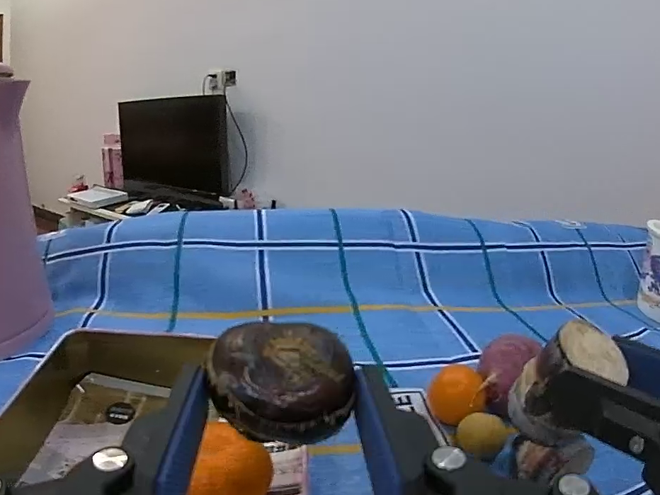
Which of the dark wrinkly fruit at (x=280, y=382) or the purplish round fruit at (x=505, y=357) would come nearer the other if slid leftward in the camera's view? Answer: the purplish round fruit
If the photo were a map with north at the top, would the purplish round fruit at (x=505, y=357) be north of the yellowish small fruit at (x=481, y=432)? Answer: yes
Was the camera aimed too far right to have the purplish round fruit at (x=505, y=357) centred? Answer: no
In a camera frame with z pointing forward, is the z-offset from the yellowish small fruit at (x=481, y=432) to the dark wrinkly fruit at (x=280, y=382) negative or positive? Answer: negative
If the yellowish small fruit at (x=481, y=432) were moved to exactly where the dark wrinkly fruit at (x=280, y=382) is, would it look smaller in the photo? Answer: no
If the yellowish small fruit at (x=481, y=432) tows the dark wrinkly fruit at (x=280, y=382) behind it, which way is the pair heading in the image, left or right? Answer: right
